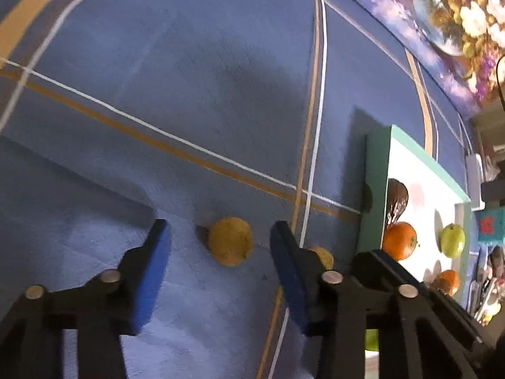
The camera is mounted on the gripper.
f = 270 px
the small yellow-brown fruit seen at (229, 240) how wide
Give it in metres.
0.023 metres
